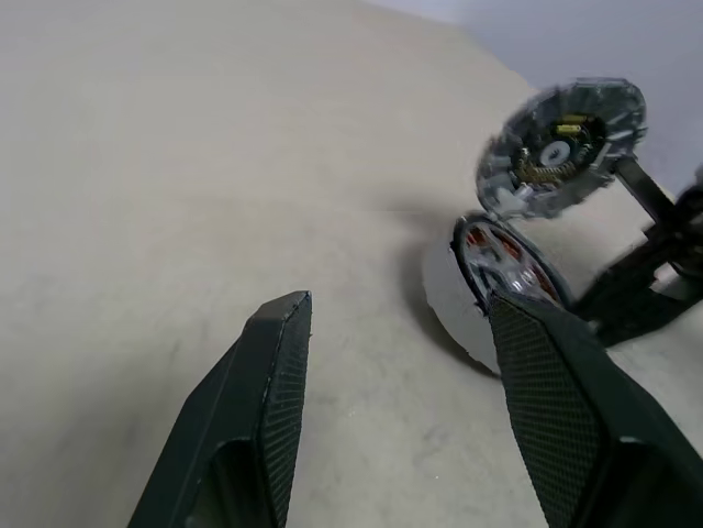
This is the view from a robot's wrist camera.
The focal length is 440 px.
Input: which one is more distant the spot at pixel (x=31, y=474) or the spot at pixel (x=506, y=179)
Output: spot at pixel (x=506, y=179)
Input: Find the depth of the spot at pixel (x=388, y=417). Use meters.
Output: 0.196
Input: Give me the range from the camera to the spot at pixel (x=256, y=418). Use meters.
Output: 0.062
Input: Judging by depth only, is the spot at pixel (x=594, y=353) nearer to the viewer than the spot at pixel (x=655, y=215)?
Output: yep
